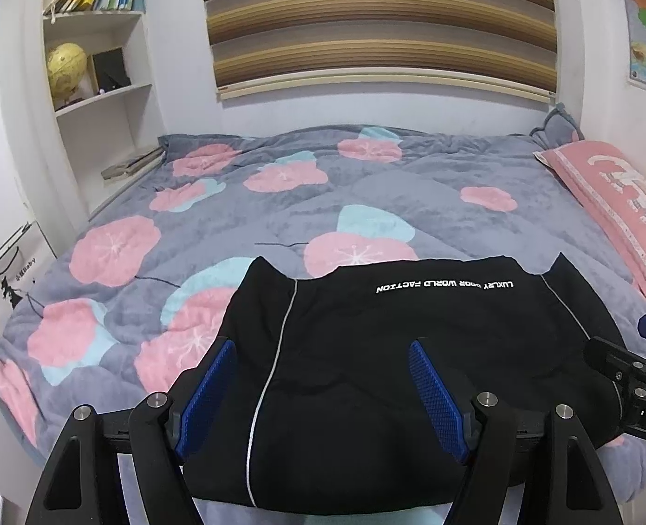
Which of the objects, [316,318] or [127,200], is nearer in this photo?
[316,318]

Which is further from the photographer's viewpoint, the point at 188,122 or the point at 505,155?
the point at 188,122

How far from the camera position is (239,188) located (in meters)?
0.735

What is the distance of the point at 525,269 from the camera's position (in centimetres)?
42.5

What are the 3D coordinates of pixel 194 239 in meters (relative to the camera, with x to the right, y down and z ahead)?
(-0.272, -0.048, 0.567)

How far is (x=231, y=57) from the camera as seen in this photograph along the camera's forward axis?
0.811 m

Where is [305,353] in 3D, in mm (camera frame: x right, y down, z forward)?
(-21, 106, 324)

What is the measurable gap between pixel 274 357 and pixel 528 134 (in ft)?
4.014

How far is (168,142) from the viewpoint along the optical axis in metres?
1.013

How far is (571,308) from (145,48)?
1.503 meters

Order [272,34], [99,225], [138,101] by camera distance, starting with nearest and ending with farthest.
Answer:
[99,225], [272,34], [138,101]

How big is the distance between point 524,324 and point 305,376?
0.291m

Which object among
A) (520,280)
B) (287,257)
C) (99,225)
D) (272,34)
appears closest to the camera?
(520,280)

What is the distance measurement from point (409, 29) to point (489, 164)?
1.751ft

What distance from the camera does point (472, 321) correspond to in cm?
32.6

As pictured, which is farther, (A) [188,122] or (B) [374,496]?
(A) [188,122]

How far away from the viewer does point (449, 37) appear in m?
0.689

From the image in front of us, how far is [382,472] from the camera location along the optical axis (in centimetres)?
20.0

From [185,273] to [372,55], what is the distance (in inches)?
34.63

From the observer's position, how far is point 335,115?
0.960 meters

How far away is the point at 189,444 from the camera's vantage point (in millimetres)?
62

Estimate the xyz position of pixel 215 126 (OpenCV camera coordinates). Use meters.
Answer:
(-0.431, -0.547, 1.008)

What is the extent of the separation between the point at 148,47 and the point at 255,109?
0.580 meters
